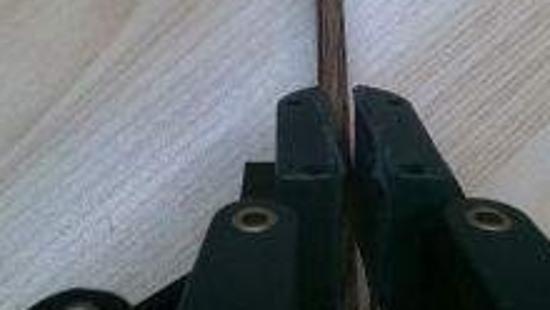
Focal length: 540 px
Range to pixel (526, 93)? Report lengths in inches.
4.8
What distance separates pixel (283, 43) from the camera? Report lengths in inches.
5.1
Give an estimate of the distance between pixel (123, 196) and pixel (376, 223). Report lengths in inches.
2.4
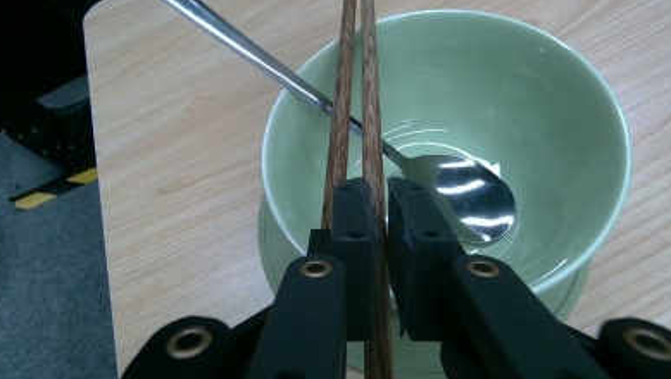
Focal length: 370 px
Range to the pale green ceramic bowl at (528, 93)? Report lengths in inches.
6.0
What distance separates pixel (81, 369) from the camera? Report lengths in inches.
33.5
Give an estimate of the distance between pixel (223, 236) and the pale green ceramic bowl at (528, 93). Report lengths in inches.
6.4
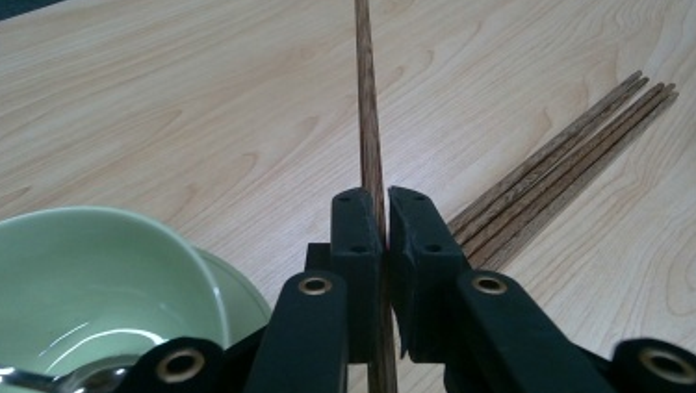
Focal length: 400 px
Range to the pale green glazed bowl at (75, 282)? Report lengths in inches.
6.2
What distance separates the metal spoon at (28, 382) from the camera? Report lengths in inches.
5.3
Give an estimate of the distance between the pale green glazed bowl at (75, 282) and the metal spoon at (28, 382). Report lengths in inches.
1.5
